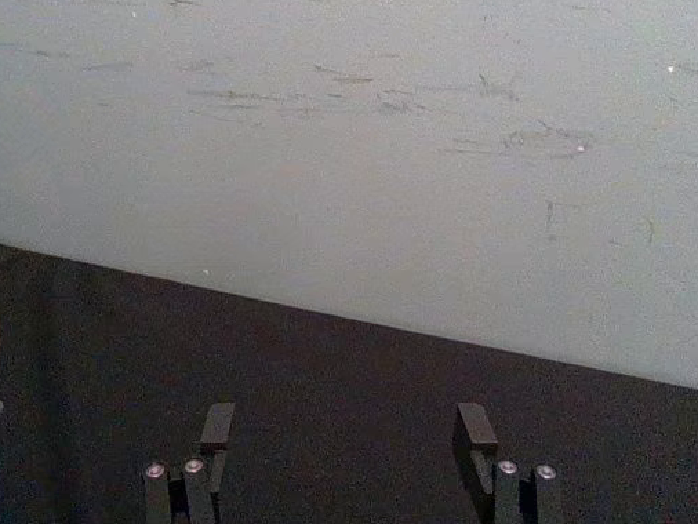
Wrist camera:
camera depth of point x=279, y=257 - 0.428m
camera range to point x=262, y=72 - 0.370m
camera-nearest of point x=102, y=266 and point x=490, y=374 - point x=490, y=374
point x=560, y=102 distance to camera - 0.337m
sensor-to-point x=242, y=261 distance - 0.438m
